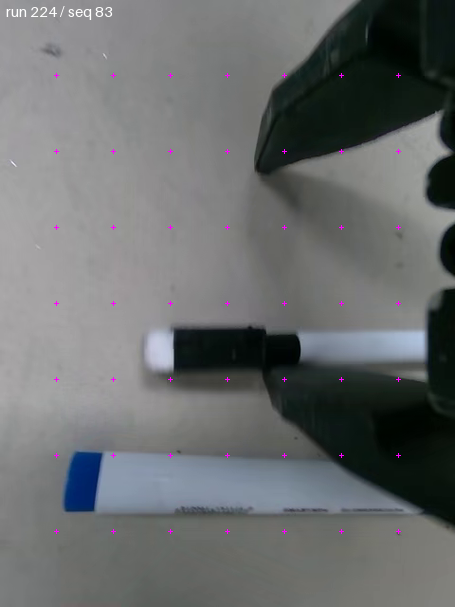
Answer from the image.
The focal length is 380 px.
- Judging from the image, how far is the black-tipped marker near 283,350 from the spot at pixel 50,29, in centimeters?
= 10.2
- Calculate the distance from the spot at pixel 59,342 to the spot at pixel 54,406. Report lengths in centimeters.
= 1.5
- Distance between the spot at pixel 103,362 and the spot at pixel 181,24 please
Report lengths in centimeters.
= 9.5
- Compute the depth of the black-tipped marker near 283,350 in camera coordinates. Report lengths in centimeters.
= 9.8
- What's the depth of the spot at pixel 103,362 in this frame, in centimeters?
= 9.1
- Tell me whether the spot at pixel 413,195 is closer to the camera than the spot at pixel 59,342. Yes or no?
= no
